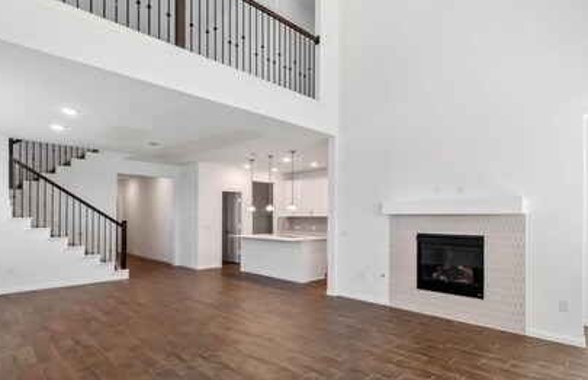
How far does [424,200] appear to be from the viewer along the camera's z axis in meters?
4.46

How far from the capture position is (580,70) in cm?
328

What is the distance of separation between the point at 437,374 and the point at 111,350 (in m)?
3.03

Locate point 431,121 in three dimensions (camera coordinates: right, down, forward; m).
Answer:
(1.89, -0.91, 4.53)

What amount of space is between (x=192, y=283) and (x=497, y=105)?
19.5 feet

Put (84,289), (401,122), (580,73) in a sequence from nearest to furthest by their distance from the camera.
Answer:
1. (580,73)
2. (401,122)
3. (84,289)

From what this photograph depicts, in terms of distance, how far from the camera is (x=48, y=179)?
7539 millimetres

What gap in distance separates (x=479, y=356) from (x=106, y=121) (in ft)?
17.9

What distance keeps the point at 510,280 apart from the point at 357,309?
200 cm

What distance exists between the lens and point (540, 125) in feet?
11.5

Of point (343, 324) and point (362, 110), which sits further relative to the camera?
point (362, 110)

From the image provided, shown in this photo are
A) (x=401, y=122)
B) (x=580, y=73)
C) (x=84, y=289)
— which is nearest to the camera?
(x=580, y=73)

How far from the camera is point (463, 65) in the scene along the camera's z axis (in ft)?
13.9

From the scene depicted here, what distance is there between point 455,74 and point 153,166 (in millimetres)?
7546

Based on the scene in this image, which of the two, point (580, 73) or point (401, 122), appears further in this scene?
point (401, 122)

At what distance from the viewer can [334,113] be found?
5.77 meters

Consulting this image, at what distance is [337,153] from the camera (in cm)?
574

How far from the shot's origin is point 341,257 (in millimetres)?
5579

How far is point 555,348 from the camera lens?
301 cm

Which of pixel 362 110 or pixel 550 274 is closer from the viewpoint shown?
pixel 550 274

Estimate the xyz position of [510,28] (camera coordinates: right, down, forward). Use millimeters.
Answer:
(2512, -1848, 3831)

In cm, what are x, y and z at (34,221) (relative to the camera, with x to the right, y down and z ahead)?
(-484, 65, 729)

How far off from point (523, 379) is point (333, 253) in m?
3.45
